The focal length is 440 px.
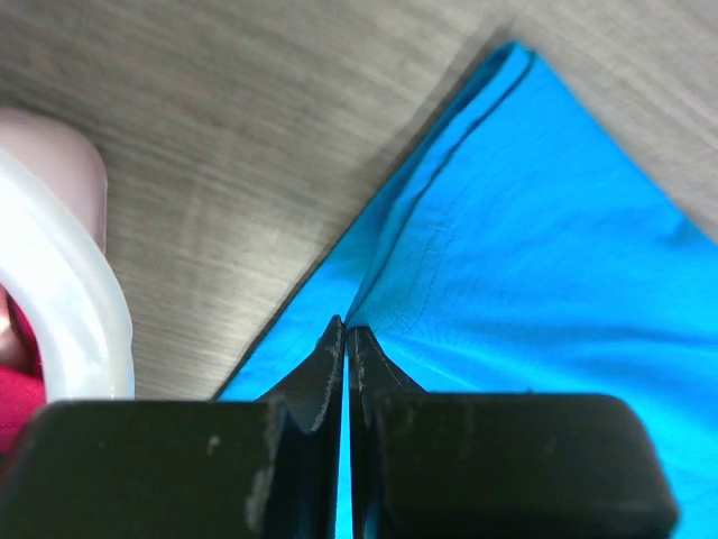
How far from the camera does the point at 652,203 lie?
18.7cm

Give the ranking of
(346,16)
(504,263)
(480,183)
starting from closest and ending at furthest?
(346,16) < (480,183) < (504,263)

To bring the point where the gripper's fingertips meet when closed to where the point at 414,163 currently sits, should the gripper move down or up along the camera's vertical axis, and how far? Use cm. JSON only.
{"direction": "up", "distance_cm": 5.9}

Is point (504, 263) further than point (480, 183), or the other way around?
point (504, 263)

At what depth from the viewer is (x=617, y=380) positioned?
24.4 cm

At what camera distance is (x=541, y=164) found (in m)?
0.17

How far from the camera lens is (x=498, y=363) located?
0.729 ft

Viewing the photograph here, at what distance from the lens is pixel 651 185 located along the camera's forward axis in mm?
181

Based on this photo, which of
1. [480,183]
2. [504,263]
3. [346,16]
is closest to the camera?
[346,16]

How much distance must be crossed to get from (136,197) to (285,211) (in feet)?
0.18

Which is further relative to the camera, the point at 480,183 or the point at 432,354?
the point at 432,354

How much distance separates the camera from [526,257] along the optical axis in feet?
0.64

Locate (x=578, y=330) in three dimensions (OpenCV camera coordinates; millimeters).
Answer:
(111, 30, 222)

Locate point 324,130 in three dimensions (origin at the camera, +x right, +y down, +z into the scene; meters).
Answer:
(-0.013, -0.050, 0.157)

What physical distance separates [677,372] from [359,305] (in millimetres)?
196

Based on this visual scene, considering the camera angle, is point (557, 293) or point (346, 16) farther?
point (557, 293)

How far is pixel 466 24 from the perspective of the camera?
0.471ft

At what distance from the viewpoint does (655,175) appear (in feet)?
0.60

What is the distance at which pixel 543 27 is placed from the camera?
5.78 inches

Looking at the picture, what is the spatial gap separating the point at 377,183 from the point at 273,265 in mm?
55

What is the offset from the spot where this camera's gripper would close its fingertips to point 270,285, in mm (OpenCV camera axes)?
(-35, -12, 40)

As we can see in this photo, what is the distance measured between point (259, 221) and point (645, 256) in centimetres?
17.7

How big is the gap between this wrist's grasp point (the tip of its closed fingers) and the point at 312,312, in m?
0.05

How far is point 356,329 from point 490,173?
87mm

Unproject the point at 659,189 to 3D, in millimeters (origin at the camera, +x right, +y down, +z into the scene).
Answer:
(125, -35, 183)

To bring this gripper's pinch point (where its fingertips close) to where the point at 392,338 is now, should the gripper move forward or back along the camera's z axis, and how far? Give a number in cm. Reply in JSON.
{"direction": "forward", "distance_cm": 5.5}
